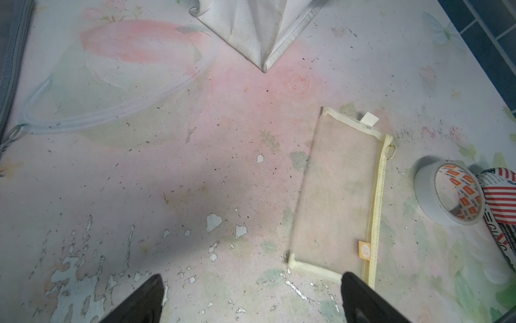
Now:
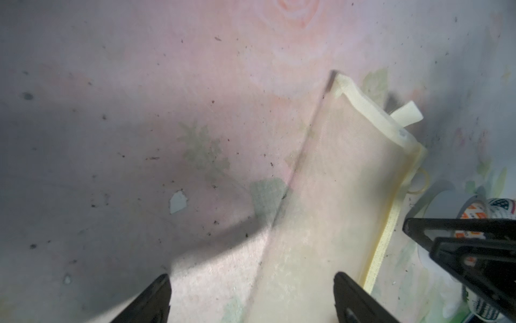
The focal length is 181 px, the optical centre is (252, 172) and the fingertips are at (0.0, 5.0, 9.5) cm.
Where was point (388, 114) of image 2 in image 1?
[359, 121]
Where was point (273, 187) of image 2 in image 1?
[300, 155]
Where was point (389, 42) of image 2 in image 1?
[350, 92]
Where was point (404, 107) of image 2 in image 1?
[365, 115]
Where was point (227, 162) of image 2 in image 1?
[278, 144]
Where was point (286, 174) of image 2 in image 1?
[306, 150]
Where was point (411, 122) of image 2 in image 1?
[374, 122]
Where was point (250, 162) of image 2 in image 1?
[288, 144]
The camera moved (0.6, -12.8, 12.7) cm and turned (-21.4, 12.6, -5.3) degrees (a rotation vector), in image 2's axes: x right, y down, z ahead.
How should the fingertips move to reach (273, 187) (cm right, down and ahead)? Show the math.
Same point in image 1: (300, 155)
Lens distortion: small
Corrected for the turn = (300, 155) rotated by (21.4, -12.6, 5.3) degrees = (266, 86)
Disparity in y = 86 - 187 = -101 px
Pixels from centre = 86 - 172 = -86 px
Depth = (focal length * move down - pixels from centre * move ahead) / disparity = (181 * (-12.8) - (-86) * 12.7) / (-101) = (-2316.8 - (-1092.2)) / (-101) = -1224.6 / (-101) = 12.1 cm
Right of the camera = (x - centre x) * depth / focal length = (273 - 252) * 12.1 / 181 = 1.4 cm
Down from the camera = (y - centre y) * depth / focal length = (187 - 172) * 12.1 / 181 = 1.0 cm
From the fingertips = (right, down, depth) - fingertips = (1.4, 1.0, 12.1) - (0.0, 5.0, 9.5) = (1.4, -4.0, 2.6) cm
Between the fingers? no
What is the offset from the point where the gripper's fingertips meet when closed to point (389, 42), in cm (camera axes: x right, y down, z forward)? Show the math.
Same point in image 1: (350, 92)
Lens distortion: small
Corrected for the turn = (350, 92) rotated by (21.4, -12.6, 5.3) degrees = (332, 16)
Disparity in x = 332 - 389 = -57 px
Pixels from centre = 332 - 252 = 80 px
Depth = (focal length * move right - pixels from centre * move ahead) / disparity = (181 * 0.6 - 80 * 12.7) / (-57) = (108.6 - 1016) / (-57) = -907.4 / (-57) = 15.9 cm
Right of the camera: about 12.0 cm
Down from the camera: about -10.7 cm
From the fingertips = (right, down, depth) - fingertips = (12.0, -10.7, 15.9) - (0.0, 5.0, 9.5) = (12.0, -15.7, 6.4) cm
Between the fingers? no
